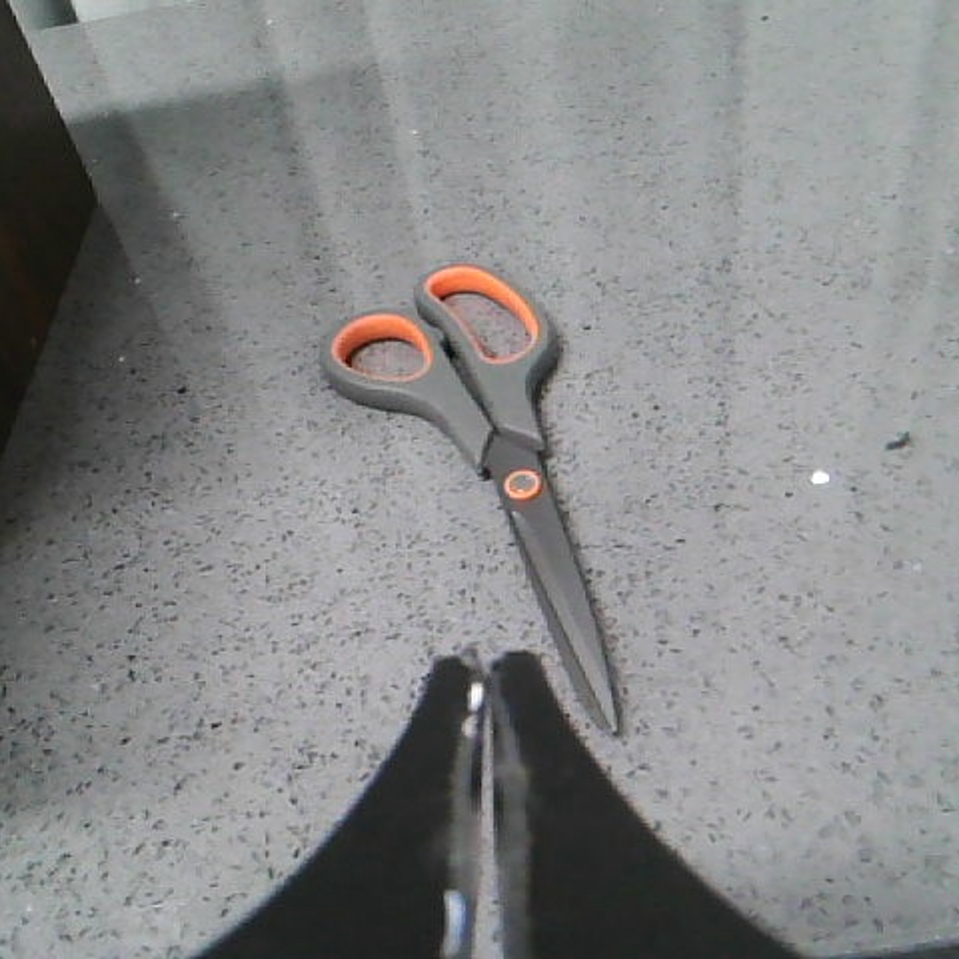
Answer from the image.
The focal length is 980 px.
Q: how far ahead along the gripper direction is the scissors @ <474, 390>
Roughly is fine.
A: 0.22 metres.
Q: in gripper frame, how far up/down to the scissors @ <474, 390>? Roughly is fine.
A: Down 0.02 metres.
